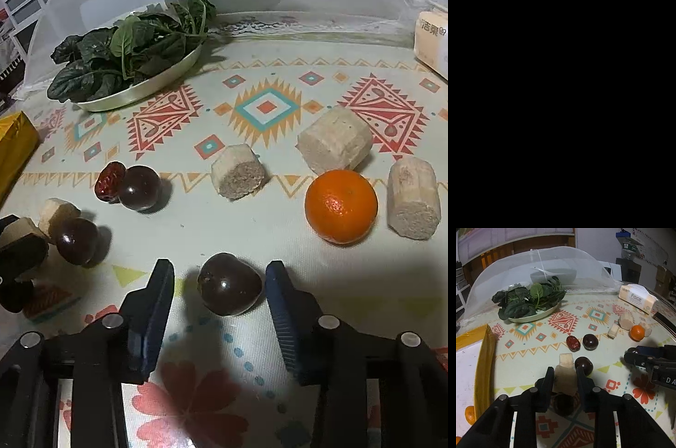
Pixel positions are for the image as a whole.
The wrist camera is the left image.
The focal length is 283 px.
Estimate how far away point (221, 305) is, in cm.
11.1
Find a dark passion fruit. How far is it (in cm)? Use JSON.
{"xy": [230, 283], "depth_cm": 11.0}
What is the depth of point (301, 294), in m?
0.090
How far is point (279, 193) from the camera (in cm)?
15.8
